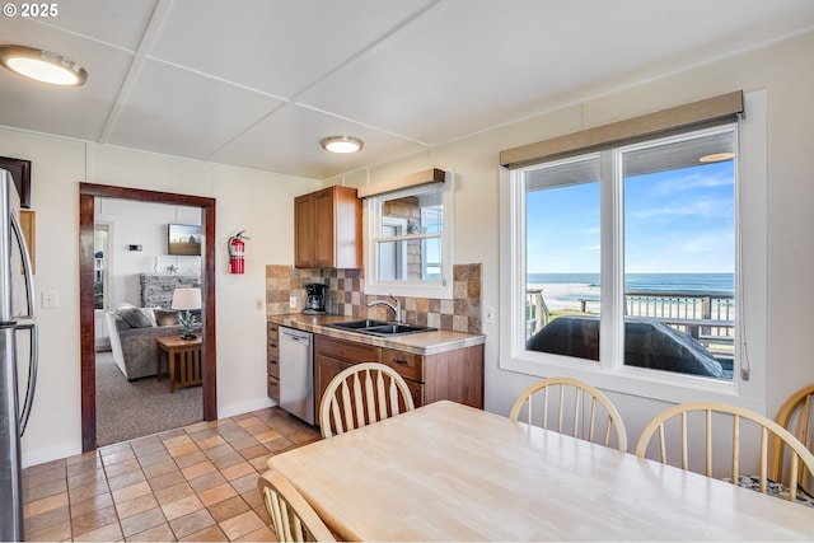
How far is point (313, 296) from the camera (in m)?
4.141
